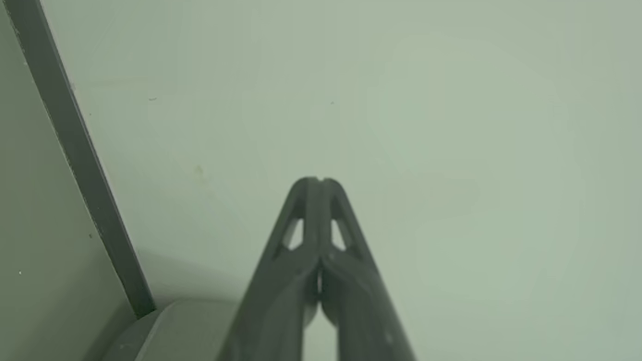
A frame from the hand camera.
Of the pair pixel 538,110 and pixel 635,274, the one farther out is pixel 635,274.
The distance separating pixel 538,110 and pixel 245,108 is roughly forty centimetres.
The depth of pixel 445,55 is fifty-seven centimetres.
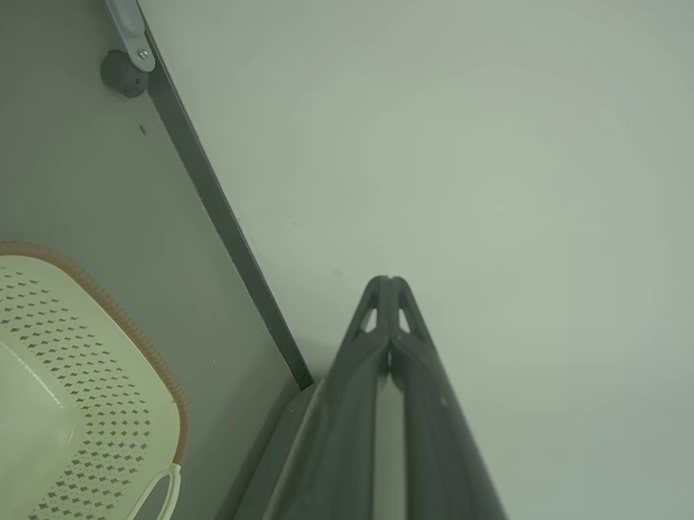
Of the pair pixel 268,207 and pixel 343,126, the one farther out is pixel 268,207.
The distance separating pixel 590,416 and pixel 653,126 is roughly sixty-two centimetres.
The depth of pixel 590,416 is seventy-two centimetres.
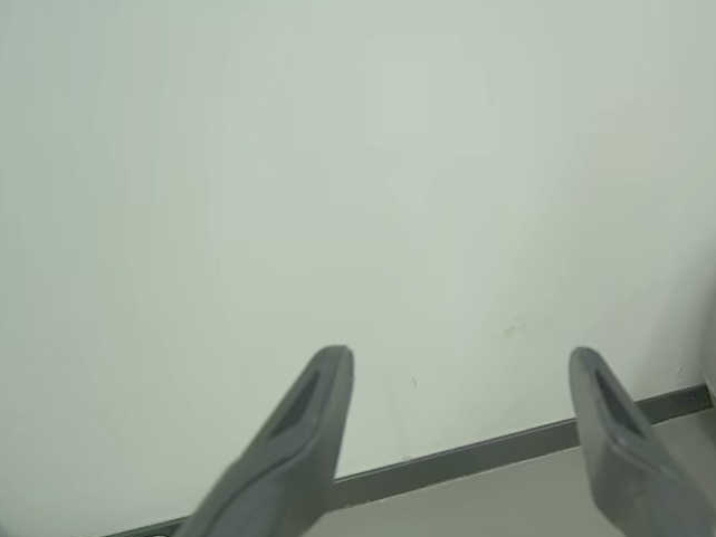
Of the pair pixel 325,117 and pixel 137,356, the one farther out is pixel 137,356.
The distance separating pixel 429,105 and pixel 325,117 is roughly nine centimetres.
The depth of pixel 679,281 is sixty-two centimetres.
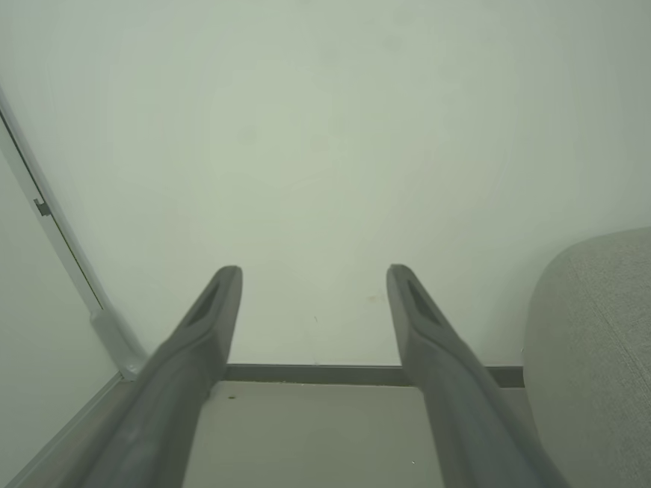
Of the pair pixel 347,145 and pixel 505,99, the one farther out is pixel 347,145.
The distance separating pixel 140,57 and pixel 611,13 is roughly sixty-four centimetres.
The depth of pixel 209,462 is sixty-six centimetres.
